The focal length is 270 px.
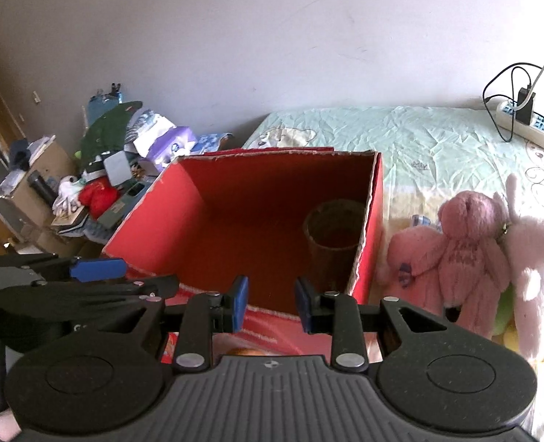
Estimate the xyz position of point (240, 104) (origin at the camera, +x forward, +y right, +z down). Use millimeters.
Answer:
(754, -93, -347)

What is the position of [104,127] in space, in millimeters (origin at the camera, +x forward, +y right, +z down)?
(677, -512, -282)

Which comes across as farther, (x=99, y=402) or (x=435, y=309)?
(x=435, y=309)

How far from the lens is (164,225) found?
394 millimetres

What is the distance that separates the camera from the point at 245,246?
0.420 metres

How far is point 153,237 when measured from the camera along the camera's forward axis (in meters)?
0.376

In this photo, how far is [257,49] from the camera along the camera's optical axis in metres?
0.600

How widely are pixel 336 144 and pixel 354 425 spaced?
54.8cm

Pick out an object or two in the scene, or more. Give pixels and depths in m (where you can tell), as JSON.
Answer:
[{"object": "power strip", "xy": [533, 135]}, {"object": "brown cylindrical cup", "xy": [331, 240]}, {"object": "cluttered side table", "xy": [55, 170], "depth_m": 0.950}, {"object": "red open cardboard box", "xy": [144, 225], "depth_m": 0.359}, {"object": "pale green sheet", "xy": [436, 148], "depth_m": 0.435}]

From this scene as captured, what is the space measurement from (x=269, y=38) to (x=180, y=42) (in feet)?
0.940

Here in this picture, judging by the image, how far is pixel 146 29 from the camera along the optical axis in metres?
0.628

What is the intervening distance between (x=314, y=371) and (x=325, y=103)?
2.310 feet

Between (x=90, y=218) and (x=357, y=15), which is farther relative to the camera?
(x=90, y=218)

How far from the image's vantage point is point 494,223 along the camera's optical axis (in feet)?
0.603

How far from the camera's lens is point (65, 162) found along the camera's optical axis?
3.303 ft

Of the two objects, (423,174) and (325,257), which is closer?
(325,257)

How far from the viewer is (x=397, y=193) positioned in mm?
395

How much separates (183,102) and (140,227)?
0.630 metres
